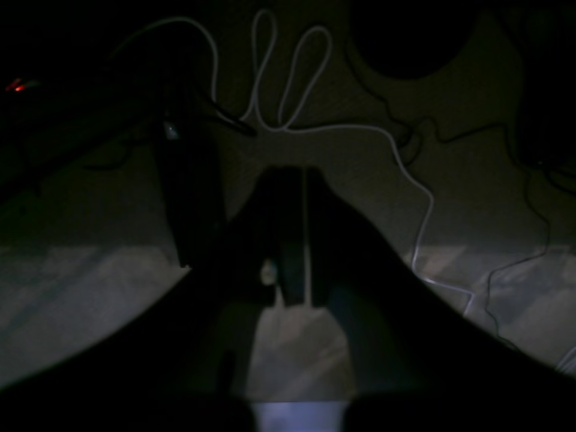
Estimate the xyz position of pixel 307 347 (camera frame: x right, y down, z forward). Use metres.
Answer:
(0.053, 0.354, 0.881)

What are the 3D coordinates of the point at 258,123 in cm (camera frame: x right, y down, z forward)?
(-5.7, -17.9, 64.0)

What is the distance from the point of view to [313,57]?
0.589 m

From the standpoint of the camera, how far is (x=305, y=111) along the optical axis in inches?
24.98

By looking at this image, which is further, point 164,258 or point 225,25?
point 164,258

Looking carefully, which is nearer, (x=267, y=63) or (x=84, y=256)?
(x=267, y=63)

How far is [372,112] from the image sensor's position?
0.642 meters

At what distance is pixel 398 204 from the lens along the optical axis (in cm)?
74.8

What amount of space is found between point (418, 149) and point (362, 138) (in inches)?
4.99

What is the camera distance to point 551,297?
90.1 cm

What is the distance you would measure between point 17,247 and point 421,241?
3.161 ft

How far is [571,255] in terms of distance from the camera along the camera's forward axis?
0.832 metres

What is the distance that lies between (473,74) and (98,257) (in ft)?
3.009

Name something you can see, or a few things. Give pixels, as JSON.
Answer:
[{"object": "looping white cable", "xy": [290, 90]}]

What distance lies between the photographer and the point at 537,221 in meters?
0.783

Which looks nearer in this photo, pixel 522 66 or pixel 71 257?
pixel 522 66

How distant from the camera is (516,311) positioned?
0.917 m

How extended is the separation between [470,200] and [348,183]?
0.297 meters
